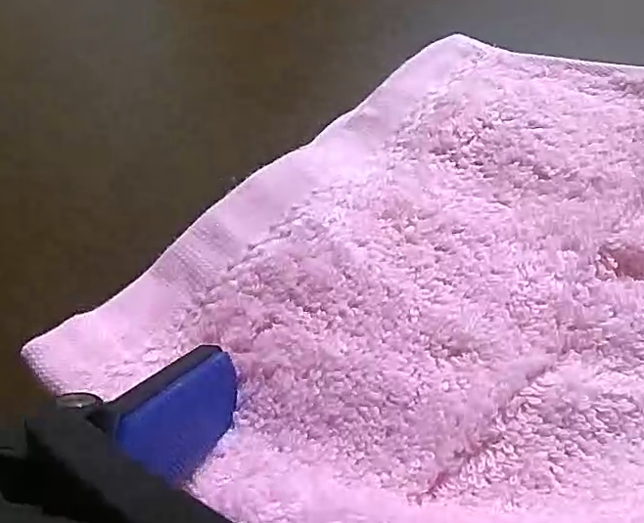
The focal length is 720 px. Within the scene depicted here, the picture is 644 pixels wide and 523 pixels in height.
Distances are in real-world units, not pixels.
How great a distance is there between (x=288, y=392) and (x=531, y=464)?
0.164 feet

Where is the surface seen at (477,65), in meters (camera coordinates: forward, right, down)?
(0.205, 0.045, -0.058)

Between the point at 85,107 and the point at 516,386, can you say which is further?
the point at 85,107

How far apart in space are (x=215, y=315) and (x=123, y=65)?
17.3 cm

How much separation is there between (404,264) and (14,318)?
0.395 feet

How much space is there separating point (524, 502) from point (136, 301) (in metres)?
0.10

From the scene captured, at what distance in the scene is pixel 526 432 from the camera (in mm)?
132

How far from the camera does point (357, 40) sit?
27.9 centimetres

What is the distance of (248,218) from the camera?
7.00 inches

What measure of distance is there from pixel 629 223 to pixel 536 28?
13.8 centimetres

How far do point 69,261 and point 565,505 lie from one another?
16.5 cm

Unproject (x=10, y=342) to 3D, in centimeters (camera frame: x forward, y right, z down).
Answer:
(19.9, -9.2, 2.5)

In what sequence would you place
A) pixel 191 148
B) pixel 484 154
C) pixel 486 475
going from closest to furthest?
1. pixel 486 475
2. pixel 484 154
3. pixel 191 148

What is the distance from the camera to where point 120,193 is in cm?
23.6

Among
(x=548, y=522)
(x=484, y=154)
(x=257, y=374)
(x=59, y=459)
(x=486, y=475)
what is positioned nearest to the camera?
(x=59, y=459)

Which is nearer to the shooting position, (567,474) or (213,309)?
(567,474)

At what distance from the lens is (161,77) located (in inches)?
11.11

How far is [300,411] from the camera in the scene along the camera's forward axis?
0.472 feet

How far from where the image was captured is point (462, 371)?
0.14m

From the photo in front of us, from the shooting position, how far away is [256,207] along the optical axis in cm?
18.0

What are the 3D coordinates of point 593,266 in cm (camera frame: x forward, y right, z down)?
(15.5, 6.0, 0.2)

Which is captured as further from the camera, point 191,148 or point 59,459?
point 191,148

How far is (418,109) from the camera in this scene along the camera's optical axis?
0.20 metres
